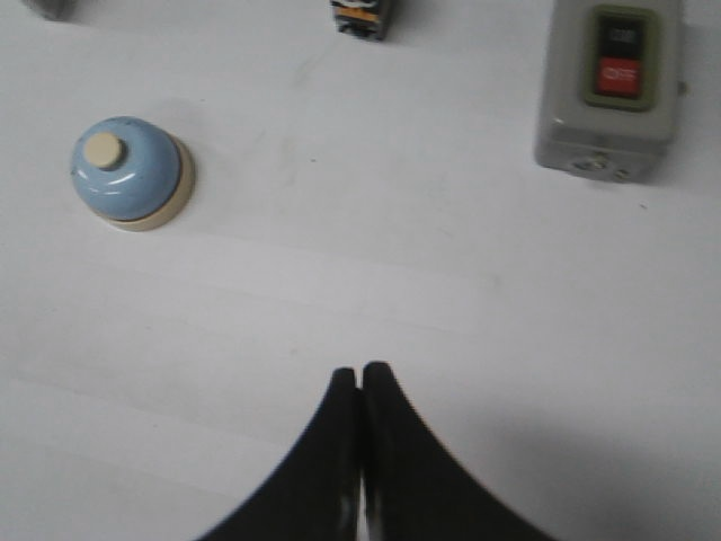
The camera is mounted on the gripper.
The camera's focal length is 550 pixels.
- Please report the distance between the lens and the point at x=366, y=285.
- 30.8 centimetres
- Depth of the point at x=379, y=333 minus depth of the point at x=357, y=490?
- 23.0 centimetres
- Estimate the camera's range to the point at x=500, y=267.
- 30.5 centimetres
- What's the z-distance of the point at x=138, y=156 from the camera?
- 29.9 centimetres
